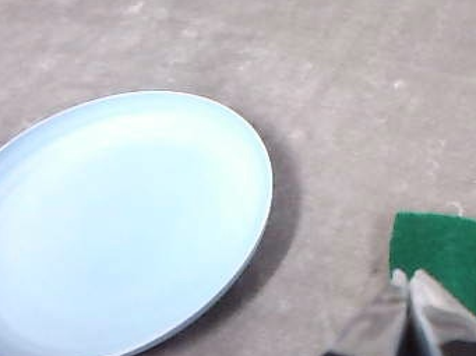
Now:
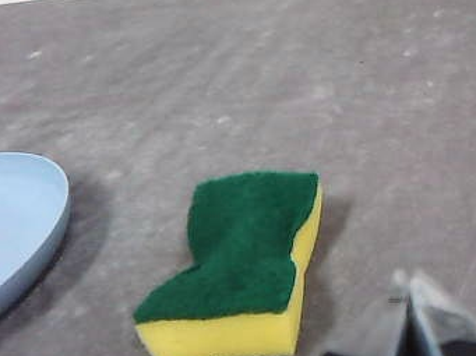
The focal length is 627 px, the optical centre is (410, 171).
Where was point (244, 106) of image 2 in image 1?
[421, 71]
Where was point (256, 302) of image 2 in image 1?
out of view
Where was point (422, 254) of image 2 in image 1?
out of view
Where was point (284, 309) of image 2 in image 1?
out of view
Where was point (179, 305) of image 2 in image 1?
out of view
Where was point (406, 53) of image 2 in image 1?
out of view
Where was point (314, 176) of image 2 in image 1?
out of view
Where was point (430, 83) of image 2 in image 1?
out of view
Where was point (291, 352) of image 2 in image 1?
out of view
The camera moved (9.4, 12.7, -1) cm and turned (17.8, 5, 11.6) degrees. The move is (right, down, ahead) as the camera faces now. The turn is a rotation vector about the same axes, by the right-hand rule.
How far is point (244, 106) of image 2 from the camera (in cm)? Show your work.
Same point in image 1: (421, 71)
Lens distortion: small
Corrected for the turn = (421, 71) rotated by (-17.8, -5, -11.6) degrees = (366, 272)
Parallax in y = 272 - 106 = 166 px
Pixels from centre = 272 - 171 = 101 px
Depth = (focal length * move down - pixels from centre * move ahead) / parallax = (627 * 12.7 - 101 * (-1)) / 166 = (7962.9 - (-101)) / 166 = 8063.9 / 166 = 48.6 cm
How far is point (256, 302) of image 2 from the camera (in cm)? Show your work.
Same point in image 1: out of view, so can't triangulate
Depth ~ 25.8 cm
